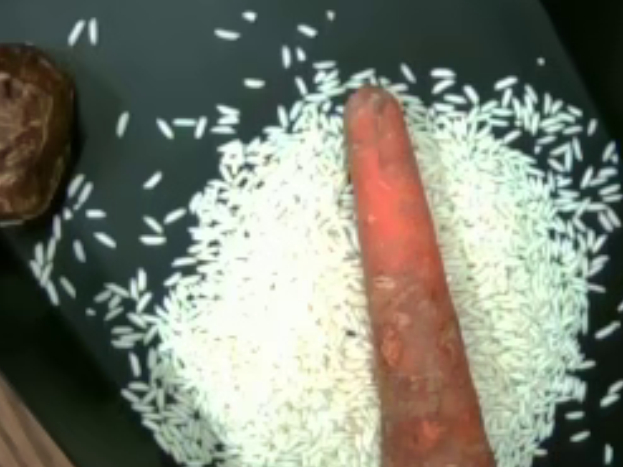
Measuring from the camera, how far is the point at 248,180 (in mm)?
238

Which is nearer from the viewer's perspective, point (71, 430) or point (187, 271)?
point (71, 430)

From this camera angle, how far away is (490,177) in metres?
0.24

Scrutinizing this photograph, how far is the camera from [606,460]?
256mm

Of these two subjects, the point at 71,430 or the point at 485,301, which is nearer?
the point at 71,430

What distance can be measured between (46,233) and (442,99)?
0.388ft

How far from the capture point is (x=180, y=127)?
0.24 m

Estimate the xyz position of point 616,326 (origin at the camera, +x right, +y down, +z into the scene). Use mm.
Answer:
(98, 30, 253)

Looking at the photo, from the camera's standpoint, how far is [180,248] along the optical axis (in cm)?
23.8

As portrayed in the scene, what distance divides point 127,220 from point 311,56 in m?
0.07

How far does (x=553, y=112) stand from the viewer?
24.6cm

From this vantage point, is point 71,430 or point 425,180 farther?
point 425,180

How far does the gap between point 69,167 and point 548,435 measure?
165 mm

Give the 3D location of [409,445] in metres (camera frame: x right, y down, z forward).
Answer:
(0.027, 0.058, 0.220)

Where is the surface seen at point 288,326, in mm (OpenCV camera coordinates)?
(-6, 27, 239)

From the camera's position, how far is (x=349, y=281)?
240mm

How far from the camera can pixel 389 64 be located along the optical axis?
0.788 ft

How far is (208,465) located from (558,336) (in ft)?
0.38

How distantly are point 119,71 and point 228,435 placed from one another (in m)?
0.11

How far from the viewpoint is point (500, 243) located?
0.804 ft
